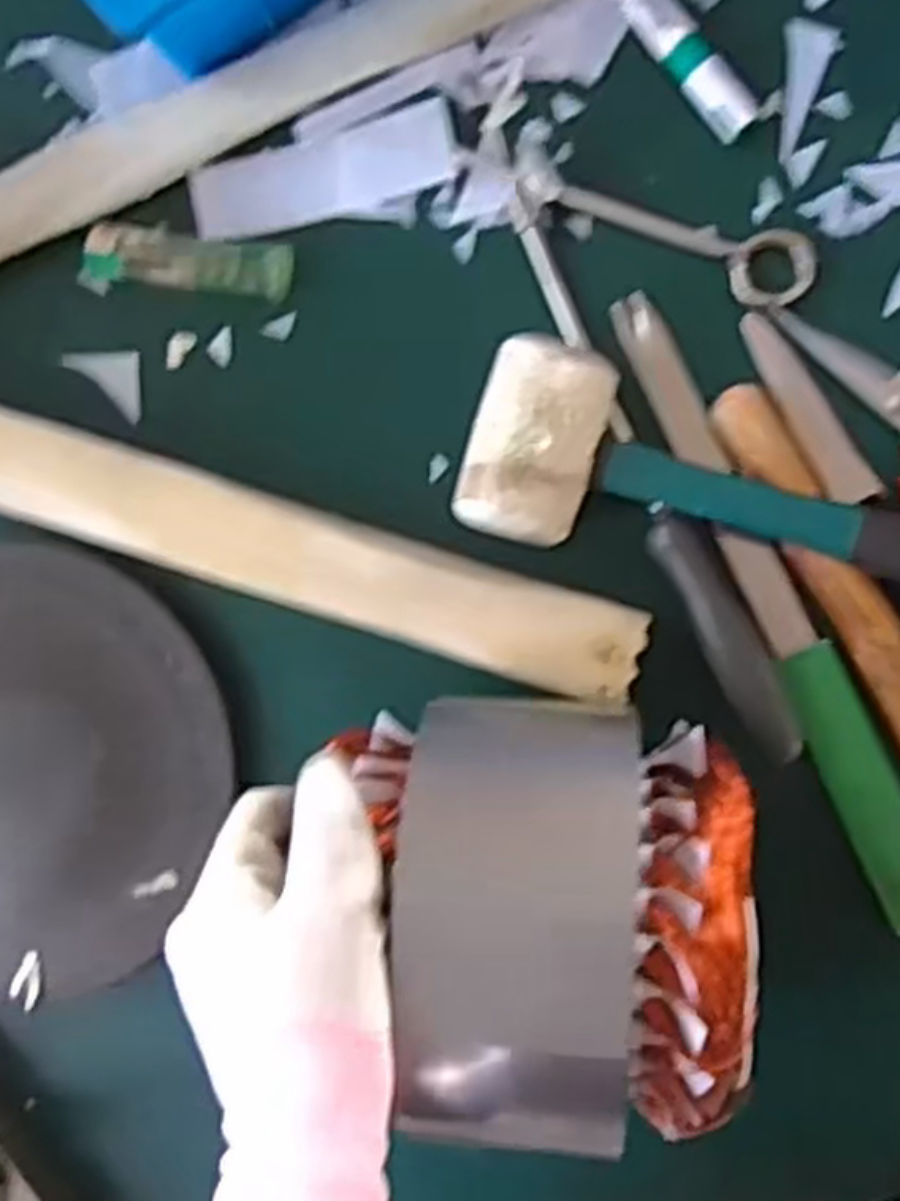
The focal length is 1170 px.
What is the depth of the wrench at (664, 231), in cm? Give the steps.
Opposite edges: (514, 196), (818, 271)
Actual size across the line of sight ≈ 12.5 cm
Apparent size = √((818 - 514)² + (271 - 196)²) = 313 px
Depth = focal length × actual size / apparent size = 1170 × 12.5 / 313 = 46.7 cm
